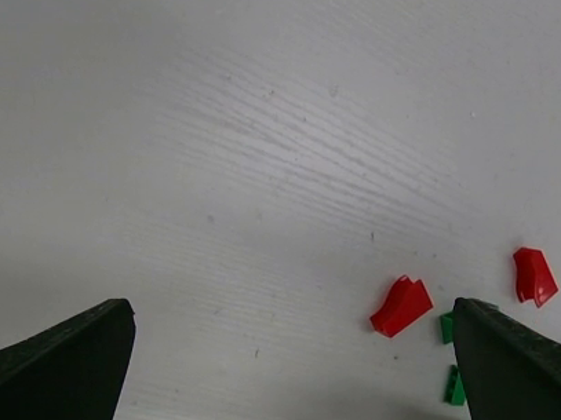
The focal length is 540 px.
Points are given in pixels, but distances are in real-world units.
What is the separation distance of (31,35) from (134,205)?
0.266ft

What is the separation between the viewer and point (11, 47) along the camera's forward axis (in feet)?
0.756

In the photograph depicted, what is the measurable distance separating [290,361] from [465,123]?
0.550ft

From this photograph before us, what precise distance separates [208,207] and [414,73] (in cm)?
13.4

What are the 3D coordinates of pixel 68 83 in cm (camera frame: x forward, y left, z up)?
(23.8, 9.0, 5.4)

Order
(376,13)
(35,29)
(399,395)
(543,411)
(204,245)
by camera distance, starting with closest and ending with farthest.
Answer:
(543,411) → (35,29) → (204,245) → (376,13) → (399,395)

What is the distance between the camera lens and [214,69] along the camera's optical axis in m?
0.259

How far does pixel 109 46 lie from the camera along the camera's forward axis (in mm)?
243

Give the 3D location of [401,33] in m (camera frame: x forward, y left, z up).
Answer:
(0.292, -0.065, 0.094)

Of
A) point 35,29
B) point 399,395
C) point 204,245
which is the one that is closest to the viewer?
point 35,29

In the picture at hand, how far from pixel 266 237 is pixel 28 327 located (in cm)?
11.6

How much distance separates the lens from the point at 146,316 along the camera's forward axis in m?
0.255

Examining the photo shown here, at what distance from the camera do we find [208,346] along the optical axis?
0.267m

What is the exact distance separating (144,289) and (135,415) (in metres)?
0.062

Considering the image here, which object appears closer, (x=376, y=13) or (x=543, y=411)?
(x=543, y=411)

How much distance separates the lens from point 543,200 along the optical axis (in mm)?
335

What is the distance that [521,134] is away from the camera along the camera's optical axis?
0.325 meters

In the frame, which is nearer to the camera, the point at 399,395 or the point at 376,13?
the point at 376,13

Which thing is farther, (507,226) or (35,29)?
(507,226)

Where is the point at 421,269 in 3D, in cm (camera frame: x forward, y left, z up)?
(30.7, -8.1, -3.4)

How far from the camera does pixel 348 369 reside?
0.295m

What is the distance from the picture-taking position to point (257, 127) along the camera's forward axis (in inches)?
10.55

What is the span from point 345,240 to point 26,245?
0.502ft
